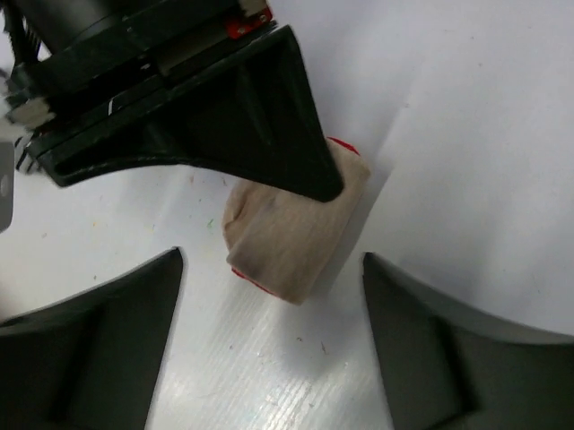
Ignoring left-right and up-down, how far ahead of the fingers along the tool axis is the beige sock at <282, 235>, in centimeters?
Estimated 2.2 cm.
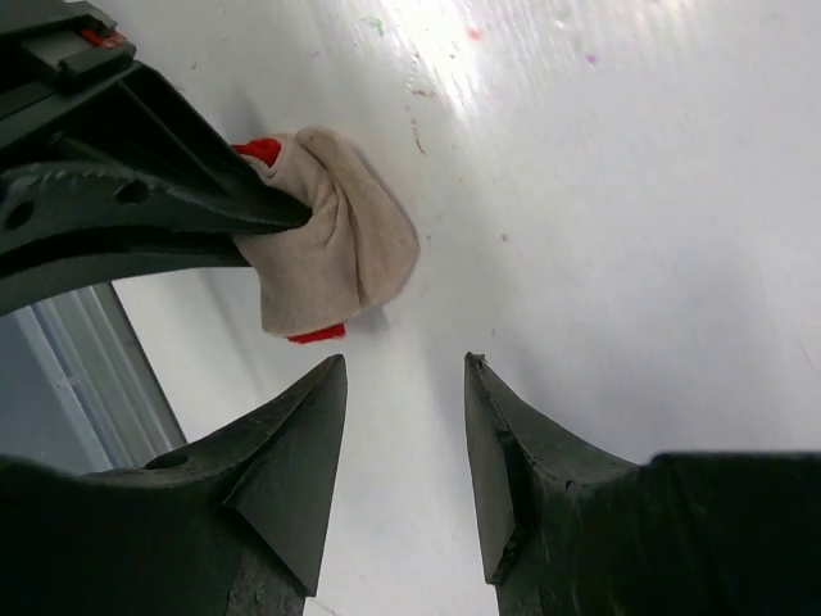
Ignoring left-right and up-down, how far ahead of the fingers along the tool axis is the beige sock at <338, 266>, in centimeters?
Estimated 5.7 cm.
